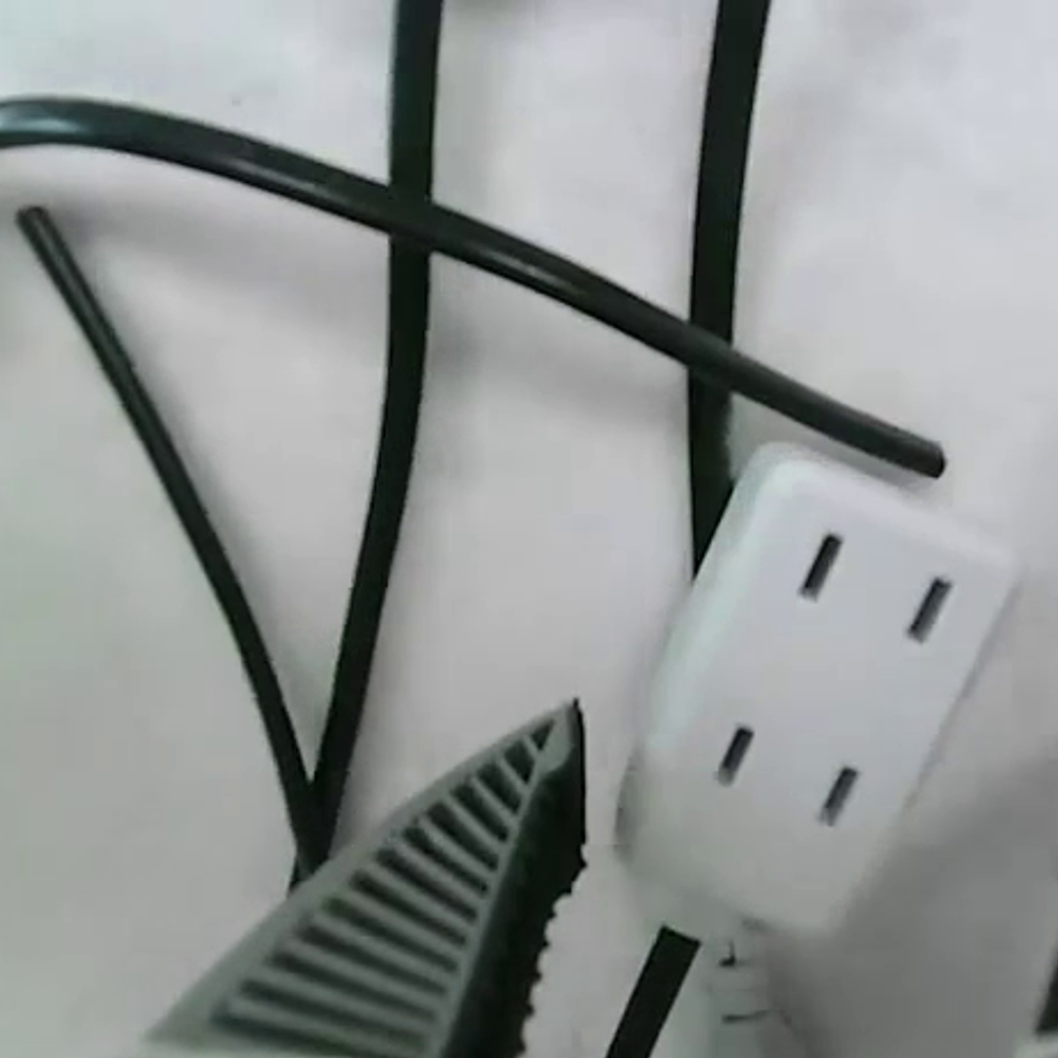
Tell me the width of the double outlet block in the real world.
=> 34mm
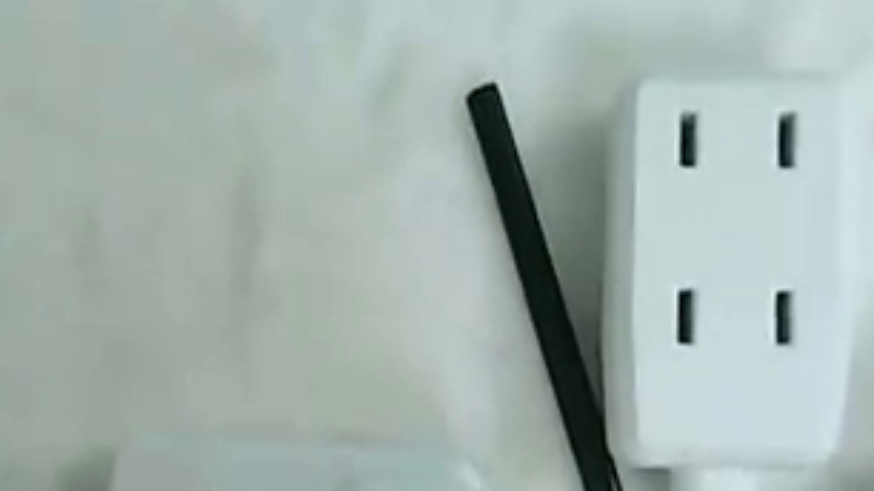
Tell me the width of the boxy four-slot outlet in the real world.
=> 30mm
